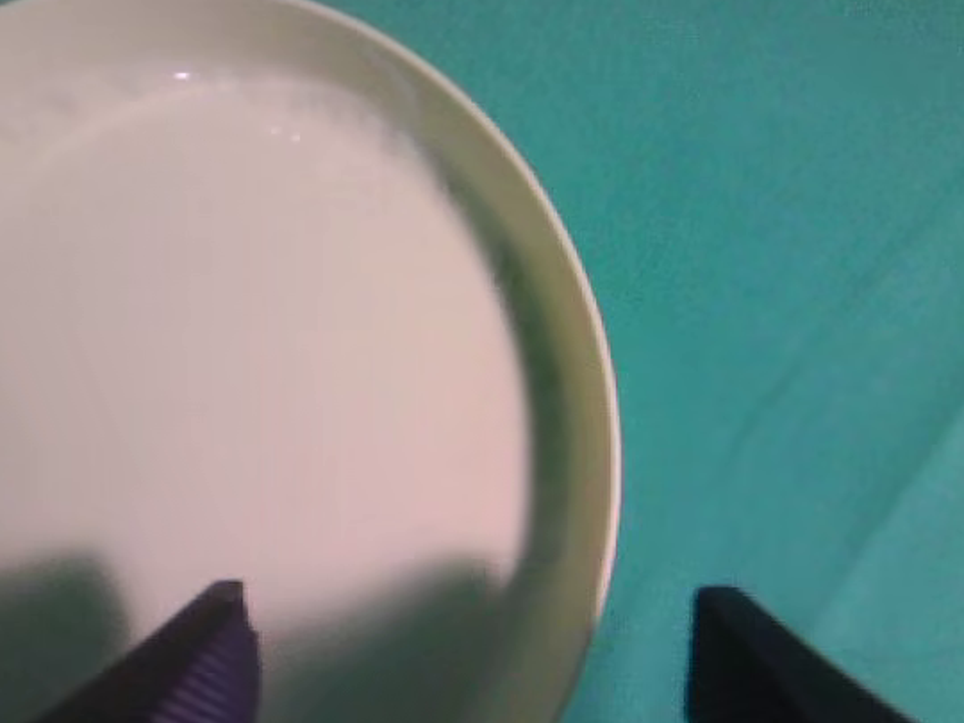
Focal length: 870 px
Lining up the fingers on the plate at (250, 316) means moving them 0.044m to the left and 0.010m up.
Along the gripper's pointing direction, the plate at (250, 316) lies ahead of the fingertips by 0.074m.
